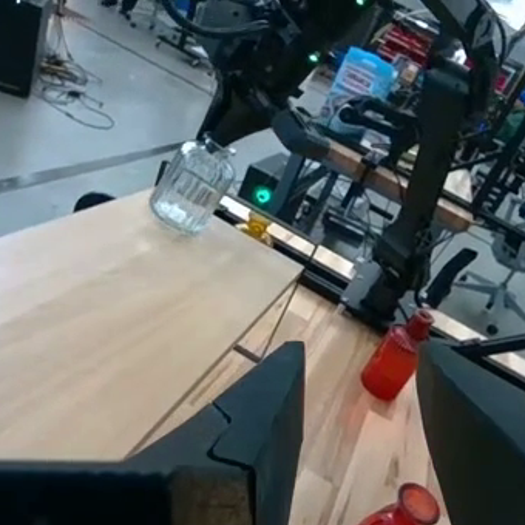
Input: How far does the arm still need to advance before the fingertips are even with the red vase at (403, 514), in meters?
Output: Approximately 0.208 meters.
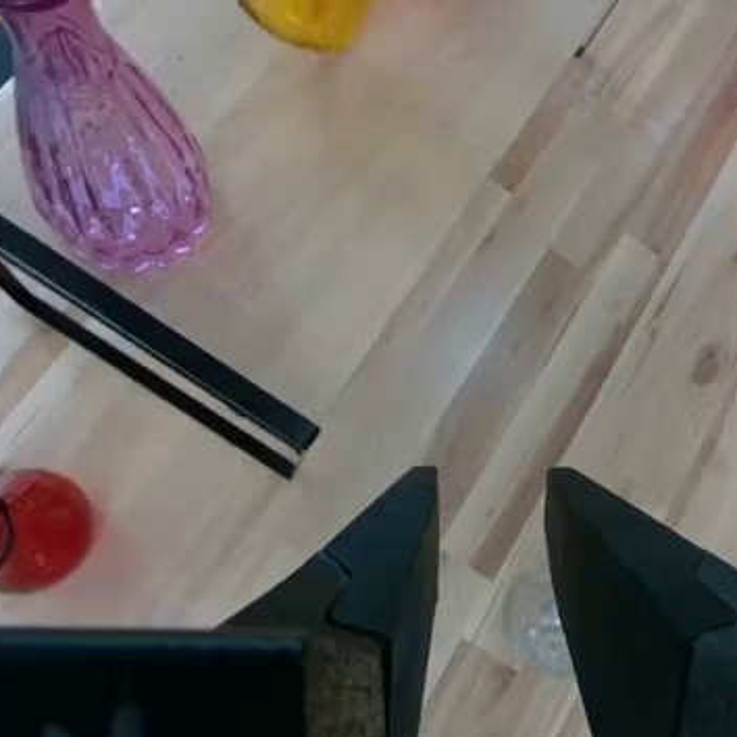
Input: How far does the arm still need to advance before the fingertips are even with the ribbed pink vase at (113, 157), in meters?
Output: Approximately 0.151 meters.
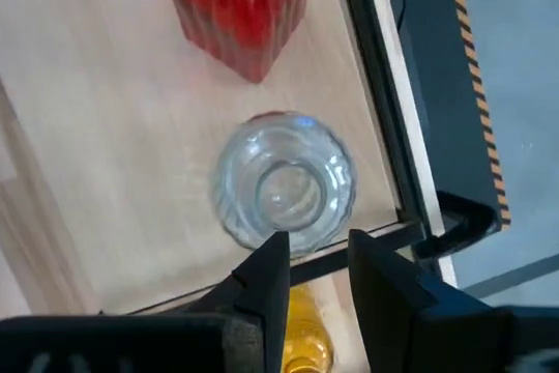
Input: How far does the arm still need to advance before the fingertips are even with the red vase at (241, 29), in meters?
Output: Approximately 0.053 meters.
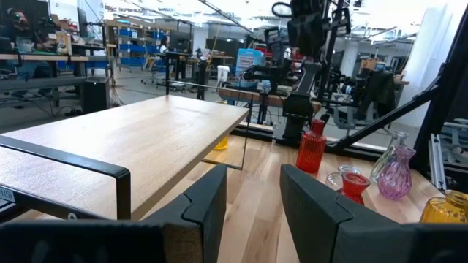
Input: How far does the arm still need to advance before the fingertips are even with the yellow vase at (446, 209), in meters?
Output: Approximately 0.184 meters.
